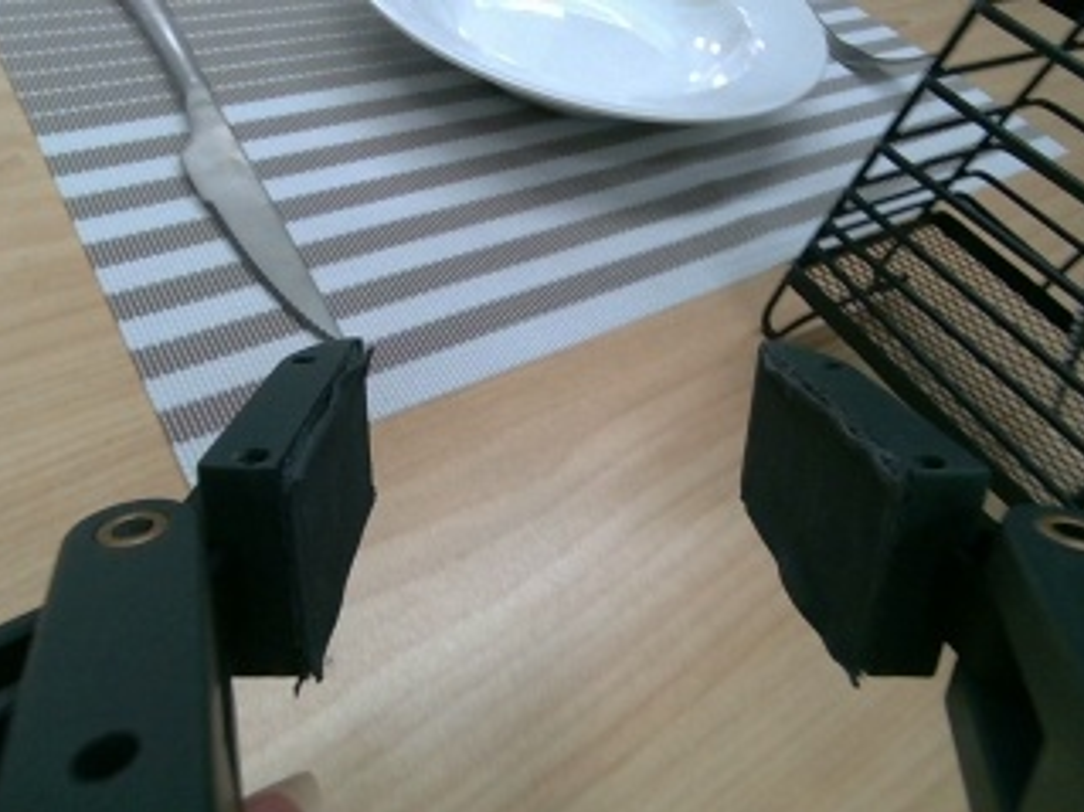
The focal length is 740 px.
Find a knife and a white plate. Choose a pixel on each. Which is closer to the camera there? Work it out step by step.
Knife: pixel (215, 161), depth ≈ 24.7 cm
White plate: pixel (650, 59), depth ≈ 33.9 cm
Compare the depths: 24.7 < 33.9
Answer: knife
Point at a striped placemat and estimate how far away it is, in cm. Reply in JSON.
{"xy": [504, 225], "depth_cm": 25.8}
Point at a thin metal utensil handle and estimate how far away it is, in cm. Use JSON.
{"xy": [175, 59], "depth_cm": 27.9}
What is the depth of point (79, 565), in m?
0.07
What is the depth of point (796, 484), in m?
0.09
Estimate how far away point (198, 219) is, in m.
0.23
